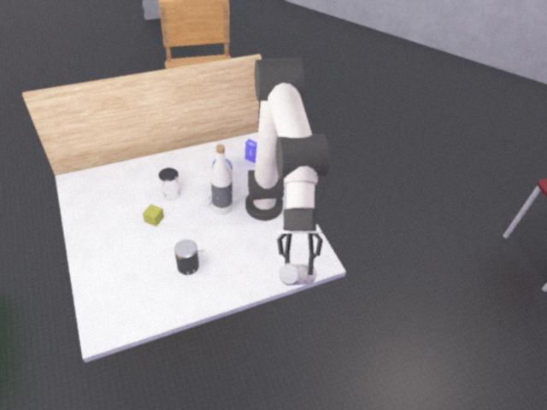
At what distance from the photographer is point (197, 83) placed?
1.840 meters

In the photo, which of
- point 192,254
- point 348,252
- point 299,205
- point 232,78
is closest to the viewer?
point 299,205

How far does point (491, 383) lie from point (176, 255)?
5.451 feet

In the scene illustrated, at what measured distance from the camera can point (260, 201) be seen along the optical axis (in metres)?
1.685

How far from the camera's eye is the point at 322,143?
115.7cm

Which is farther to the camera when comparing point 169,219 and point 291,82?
point 169,219

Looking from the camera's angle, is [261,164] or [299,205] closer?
[299,205]

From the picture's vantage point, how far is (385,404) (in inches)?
82.48

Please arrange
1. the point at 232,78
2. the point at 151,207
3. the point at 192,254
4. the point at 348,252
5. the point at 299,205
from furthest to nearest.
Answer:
the point at 348,252 > the point at 232,78 > the point at 151,207 > the point at 192,254 > the point at 299,205

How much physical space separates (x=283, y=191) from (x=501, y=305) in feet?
5.123

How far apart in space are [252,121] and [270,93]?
0.885 metres

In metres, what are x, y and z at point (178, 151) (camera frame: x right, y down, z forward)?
(-0.399, -0.224, 1.948)

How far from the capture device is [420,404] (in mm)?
2105

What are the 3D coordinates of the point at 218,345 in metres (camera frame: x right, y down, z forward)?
(-0.265, 0.676, 2.235)

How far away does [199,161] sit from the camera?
6.278 ft

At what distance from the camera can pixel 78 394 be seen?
6.711 ft

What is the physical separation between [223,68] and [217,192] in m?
0.533

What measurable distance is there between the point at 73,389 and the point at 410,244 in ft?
6.246

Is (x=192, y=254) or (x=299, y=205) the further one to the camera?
(x=192, y=254)

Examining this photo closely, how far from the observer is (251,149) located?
187.8 centimetres

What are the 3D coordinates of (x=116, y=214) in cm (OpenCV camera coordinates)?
(-57.3, 3.6, 170.0)

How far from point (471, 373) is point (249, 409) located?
1.065 metres

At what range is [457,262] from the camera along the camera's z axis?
2.653 metres
